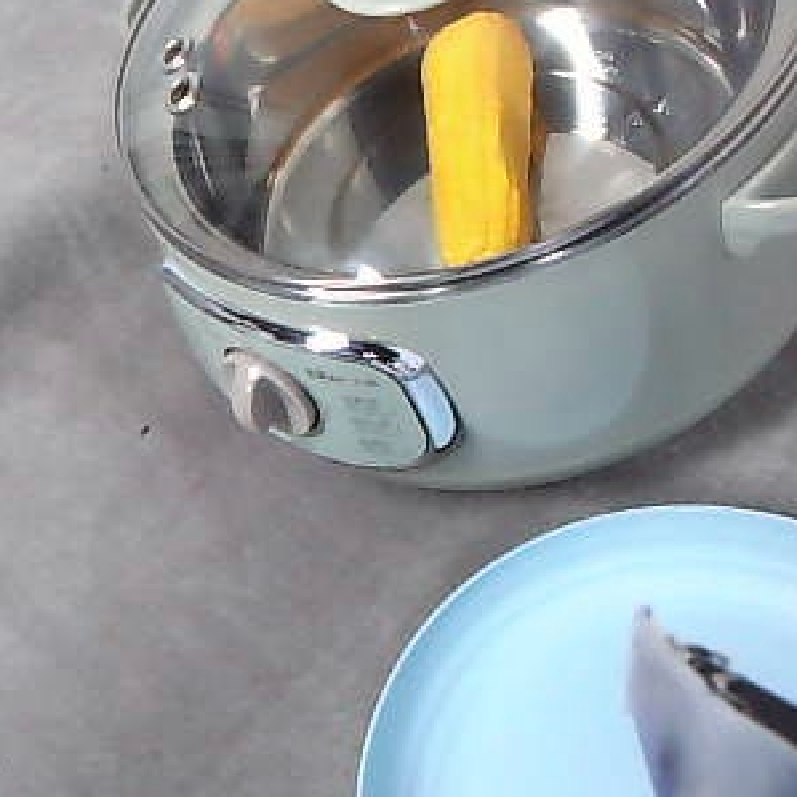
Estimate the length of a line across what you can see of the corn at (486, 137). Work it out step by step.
Real size ~ 3.9 cm
Edges: (428, 140), (531, 135)
Size in the image = sqrt((531 - 428)**2 + (140 - 135)**2) = 103 px
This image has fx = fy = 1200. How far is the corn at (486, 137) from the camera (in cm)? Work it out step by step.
Distance from the camera = focal length * real size / size in the image = 1200 * 3.9 / 103 = 45.4 cm
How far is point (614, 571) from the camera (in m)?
0.409
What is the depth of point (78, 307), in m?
0.595
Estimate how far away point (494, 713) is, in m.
0.405
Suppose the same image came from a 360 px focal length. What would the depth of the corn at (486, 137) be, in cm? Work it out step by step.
Distance from the camera = focal length * real size / size in the image = 360 * 3.9 / 103 = 13.6 cm
